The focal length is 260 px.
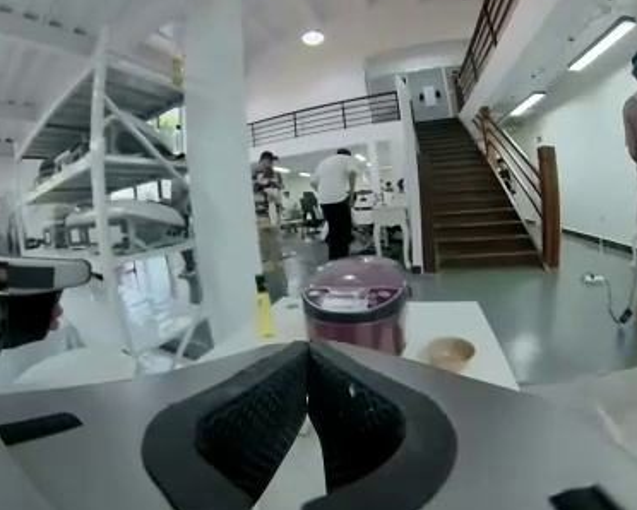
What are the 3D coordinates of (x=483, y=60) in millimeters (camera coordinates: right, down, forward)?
(2968, -3287, 3323)

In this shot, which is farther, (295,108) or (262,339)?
(295,108)

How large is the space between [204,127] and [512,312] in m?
2.374

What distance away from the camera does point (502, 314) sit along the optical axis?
1.741 m

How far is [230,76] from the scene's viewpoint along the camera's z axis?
1.099 meters

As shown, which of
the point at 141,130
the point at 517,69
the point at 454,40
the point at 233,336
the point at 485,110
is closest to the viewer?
the point at 233,336

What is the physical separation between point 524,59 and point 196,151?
3.626 m

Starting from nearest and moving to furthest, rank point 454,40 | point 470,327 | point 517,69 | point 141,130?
point 470,327
point 141,130
point 517,69
point 454,40

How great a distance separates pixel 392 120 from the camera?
6325mm

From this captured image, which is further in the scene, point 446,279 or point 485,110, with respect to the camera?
point 485,110

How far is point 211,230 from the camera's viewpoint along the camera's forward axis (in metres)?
1.172

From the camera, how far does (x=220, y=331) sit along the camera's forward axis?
130.0 cm

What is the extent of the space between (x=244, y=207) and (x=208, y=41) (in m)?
0.899

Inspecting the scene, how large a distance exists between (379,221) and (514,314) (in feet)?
5.899

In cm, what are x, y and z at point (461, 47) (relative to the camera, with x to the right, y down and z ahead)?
(398.5, -547.3, 514.5)

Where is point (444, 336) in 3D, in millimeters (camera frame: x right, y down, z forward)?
(371, 248, 729)

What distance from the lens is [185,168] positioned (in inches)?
47.31

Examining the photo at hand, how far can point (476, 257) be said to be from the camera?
2.722 metres

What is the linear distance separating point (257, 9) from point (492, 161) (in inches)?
262.33

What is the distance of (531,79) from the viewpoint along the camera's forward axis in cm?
284.5

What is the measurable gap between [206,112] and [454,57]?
7.695 metres

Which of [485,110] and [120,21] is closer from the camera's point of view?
[120,21]

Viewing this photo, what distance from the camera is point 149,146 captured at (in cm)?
95.5
